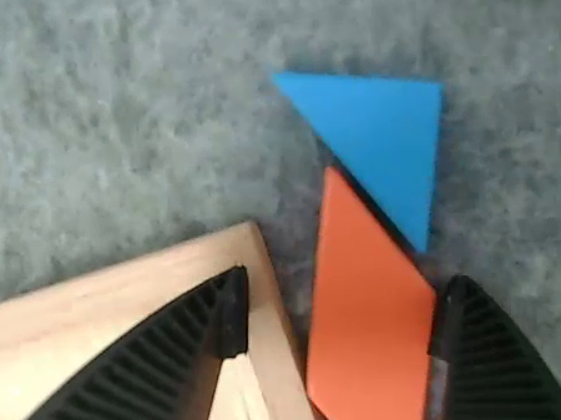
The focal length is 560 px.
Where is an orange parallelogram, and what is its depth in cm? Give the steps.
Pixel: (370, 333)
Edge pixels: (312, 325), (430, 335)
Size in pixels = √((430 - 312)² + (335 - 325)²) = 118 px
Physical size ≈ 2.5 cm
Distance = focal length · physical size / size in pixels = 560 · 2.5 / 118 = 11.9 cm
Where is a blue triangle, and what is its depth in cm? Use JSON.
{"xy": [372, 137], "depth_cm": 11.3}
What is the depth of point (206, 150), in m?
0.124
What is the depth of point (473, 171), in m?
0.115
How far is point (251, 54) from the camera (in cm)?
11.9
